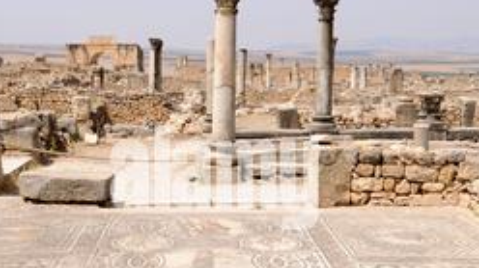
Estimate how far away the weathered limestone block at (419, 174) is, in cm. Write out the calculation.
Opposite edges: (404, 173), (438, 173)
Physical size ≈ 39.8 cm
Size in pixels = 438 − 404 = 34 px
Focal length ≈ 650 px
Depth = focal length × physical size / size in pixels = 650 × 39.8 / 34 = 760.9 cm
